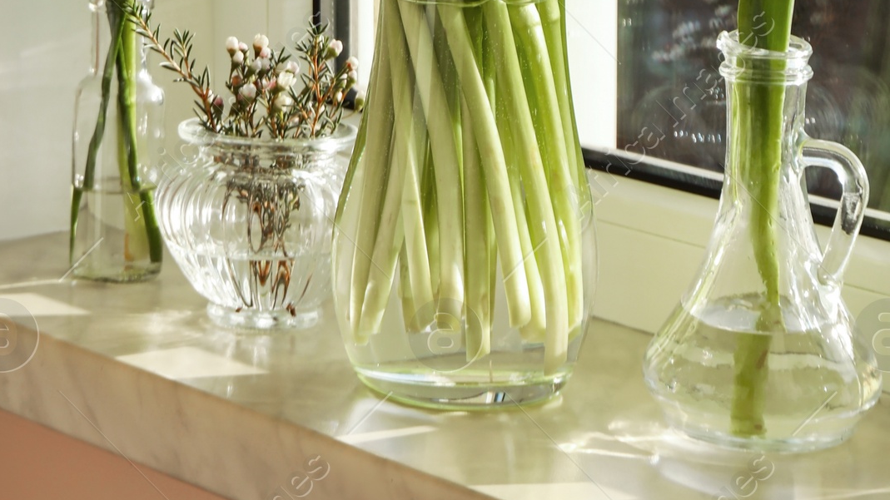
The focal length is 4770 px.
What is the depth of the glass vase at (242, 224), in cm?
198.4
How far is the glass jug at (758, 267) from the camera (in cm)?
182.7
